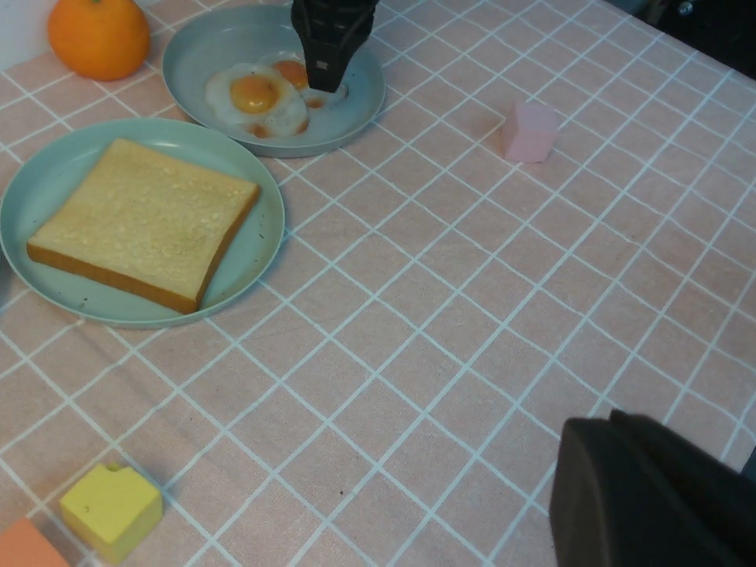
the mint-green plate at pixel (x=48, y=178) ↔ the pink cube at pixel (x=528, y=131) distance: 370 mm.
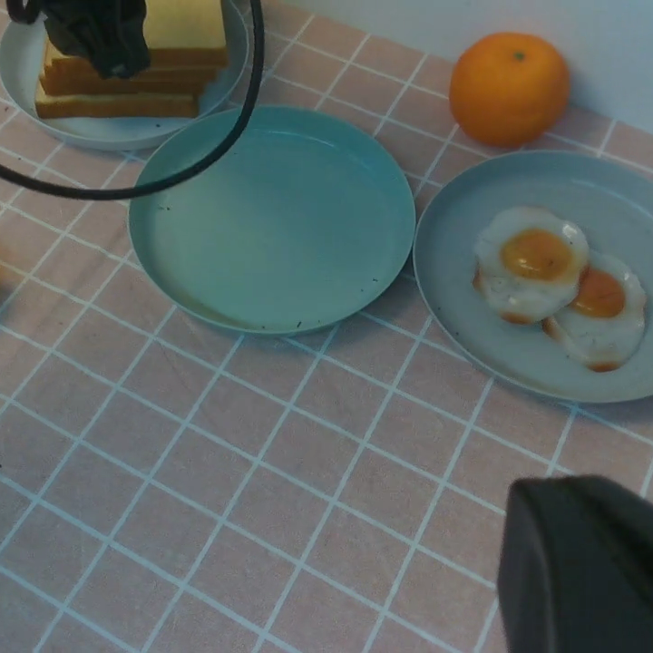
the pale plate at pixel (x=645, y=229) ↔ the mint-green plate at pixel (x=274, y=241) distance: 240 mm.
